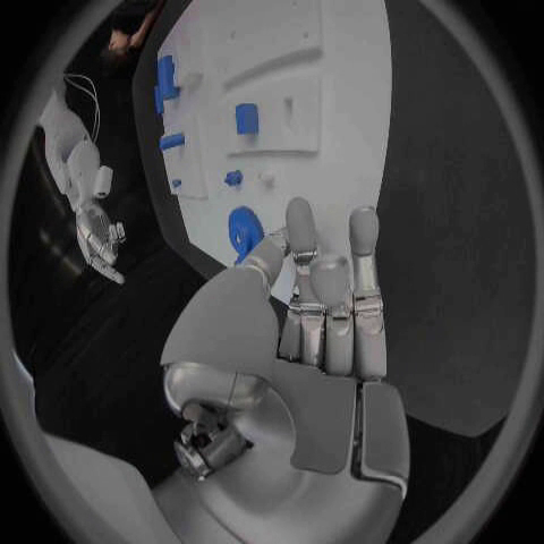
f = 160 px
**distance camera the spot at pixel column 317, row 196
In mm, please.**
139

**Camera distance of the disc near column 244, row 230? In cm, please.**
19.6

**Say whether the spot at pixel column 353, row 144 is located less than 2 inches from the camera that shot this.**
No.

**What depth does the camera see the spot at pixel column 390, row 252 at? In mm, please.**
125

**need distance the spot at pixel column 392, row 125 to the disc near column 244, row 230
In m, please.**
0.180

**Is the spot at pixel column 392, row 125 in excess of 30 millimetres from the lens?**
Yes.

